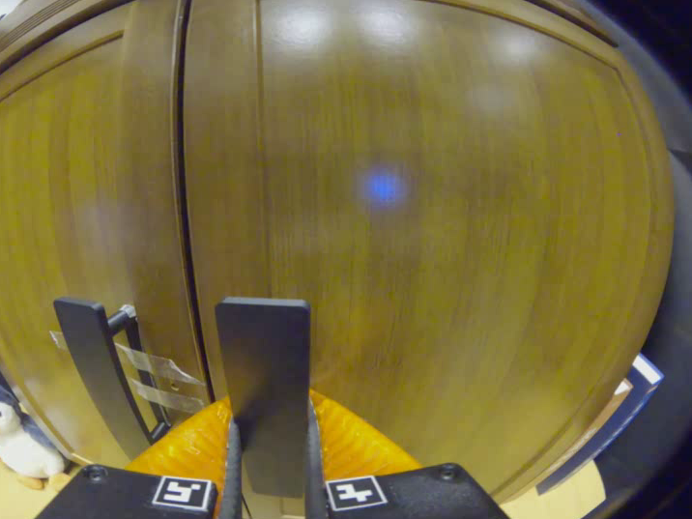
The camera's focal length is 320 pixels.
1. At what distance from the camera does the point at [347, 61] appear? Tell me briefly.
Looks like 9.7 centimetres.
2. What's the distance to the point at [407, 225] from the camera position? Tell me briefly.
I'd estimate 11.7 centimetres.
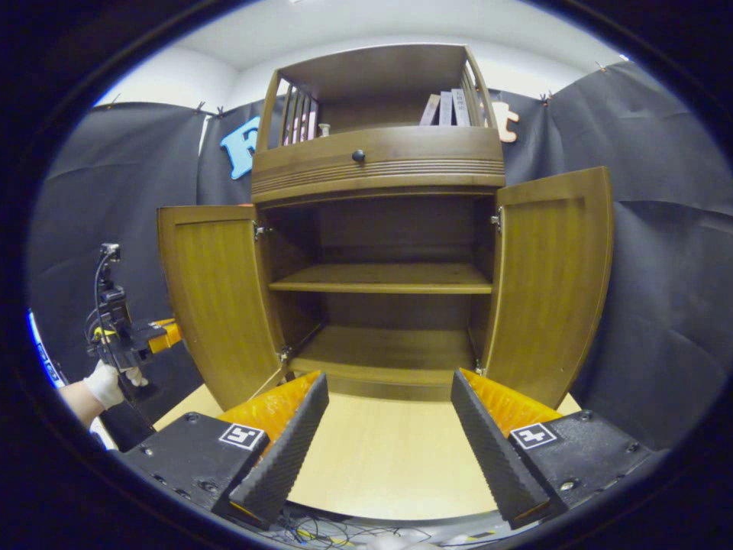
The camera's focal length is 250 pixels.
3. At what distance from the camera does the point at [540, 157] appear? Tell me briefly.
Looks like 82.5 centimetres.
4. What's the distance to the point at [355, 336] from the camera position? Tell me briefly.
I'd estimate 84.5 centimetres.
